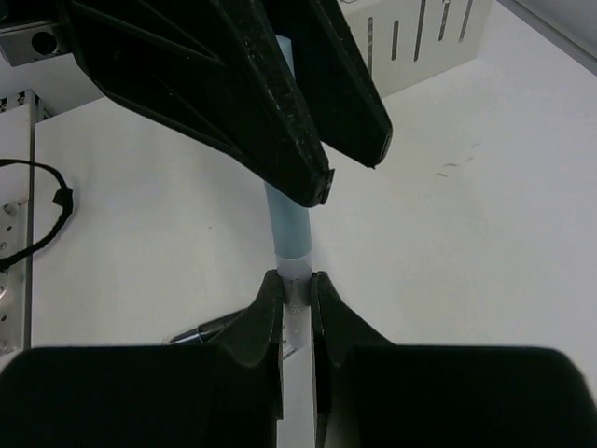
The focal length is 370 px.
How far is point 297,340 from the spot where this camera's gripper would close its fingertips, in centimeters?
3.1

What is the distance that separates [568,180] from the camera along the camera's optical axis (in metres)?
0.368

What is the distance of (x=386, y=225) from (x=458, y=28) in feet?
0.834

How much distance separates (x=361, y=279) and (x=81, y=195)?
366mm

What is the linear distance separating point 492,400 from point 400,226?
0.351 metres

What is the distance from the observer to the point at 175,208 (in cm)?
42.7

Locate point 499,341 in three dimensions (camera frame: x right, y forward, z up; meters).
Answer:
(0.163, 0.305, -0.094)

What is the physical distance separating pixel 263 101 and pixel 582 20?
610 millimetres

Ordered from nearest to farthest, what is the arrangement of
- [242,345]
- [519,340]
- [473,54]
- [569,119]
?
1. [242,345]
2. [519,340]
3. [569,119]
4. [473,54]

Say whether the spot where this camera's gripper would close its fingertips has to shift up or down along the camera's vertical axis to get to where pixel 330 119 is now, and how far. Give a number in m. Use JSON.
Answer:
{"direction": "up", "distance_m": 0.051}

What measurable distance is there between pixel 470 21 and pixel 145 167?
1.414ft

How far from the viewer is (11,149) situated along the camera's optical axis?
20.26 inches

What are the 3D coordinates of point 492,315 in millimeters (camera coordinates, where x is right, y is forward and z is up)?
(162, 316, -76)

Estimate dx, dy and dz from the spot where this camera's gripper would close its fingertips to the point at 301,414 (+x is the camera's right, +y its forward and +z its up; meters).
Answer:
(0.000, 0.152, -0.132)

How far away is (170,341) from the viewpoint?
1.143ft

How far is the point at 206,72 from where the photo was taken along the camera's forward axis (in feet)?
0.306

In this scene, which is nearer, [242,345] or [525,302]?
[242,345]

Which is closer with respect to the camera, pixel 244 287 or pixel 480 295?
pixel 480 295

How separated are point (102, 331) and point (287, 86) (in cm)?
37.2

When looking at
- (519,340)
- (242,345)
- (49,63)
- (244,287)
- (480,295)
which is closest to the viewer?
(242,345)

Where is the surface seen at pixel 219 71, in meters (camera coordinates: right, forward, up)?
(-0.021, 0.089, 0.038)

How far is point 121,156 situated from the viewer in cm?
48.6

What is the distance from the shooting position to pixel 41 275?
16.12 inches

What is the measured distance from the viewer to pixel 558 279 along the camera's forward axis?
12.68 inches

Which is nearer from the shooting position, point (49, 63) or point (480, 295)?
point (480, 295)

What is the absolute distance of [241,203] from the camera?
16.42 inches

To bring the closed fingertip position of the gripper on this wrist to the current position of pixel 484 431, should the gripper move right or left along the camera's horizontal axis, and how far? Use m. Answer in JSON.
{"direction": "right", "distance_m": 0.017}
